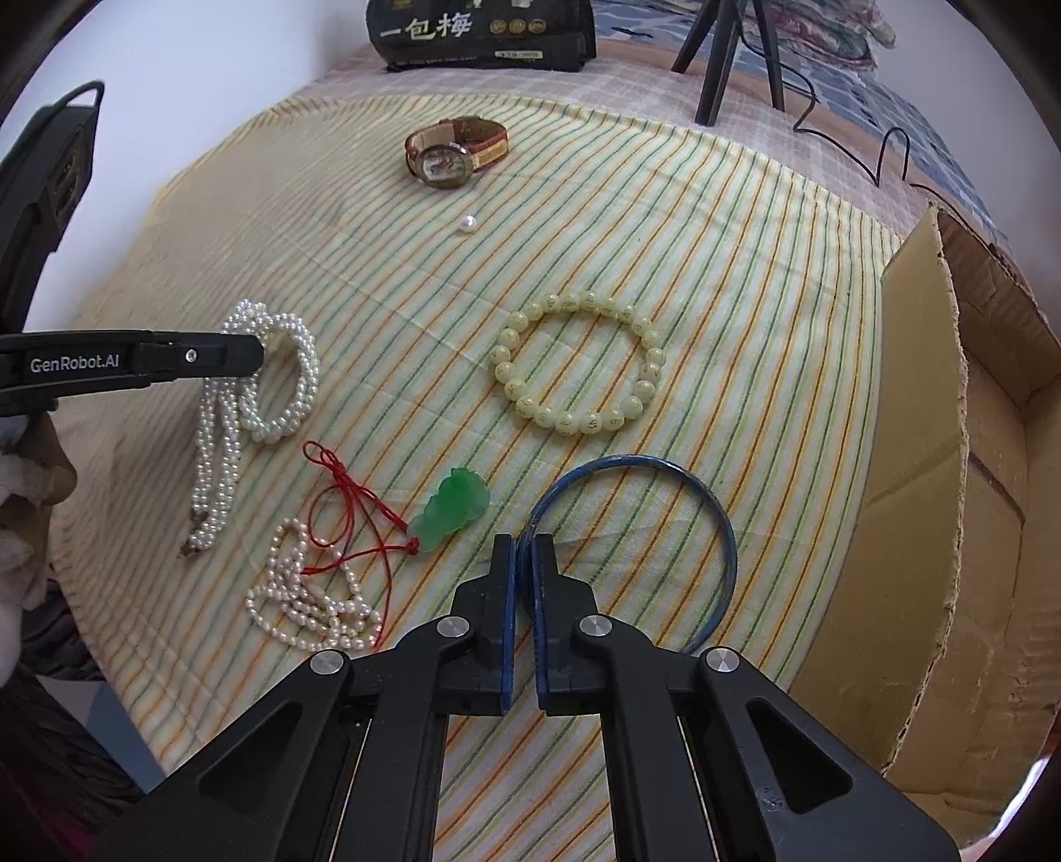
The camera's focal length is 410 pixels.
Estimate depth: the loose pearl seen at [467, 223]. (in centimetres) That's 17.2 cm.
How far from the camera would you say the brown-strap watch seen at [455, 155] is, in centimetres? It's roughly 17.7 cm from the lens.
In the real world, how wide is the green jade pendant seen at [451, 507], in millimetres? roughly 15 mm
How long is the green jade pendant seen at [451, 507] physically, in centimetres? I'd put the green jade pendant seen at [451, 507] at 3.2 cm.
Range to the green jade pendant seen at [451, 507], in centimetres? Around 12.9 cm.
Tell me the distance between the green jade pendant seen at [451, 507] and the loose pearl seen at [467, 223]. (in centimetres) Straight line: 13.1 cm.
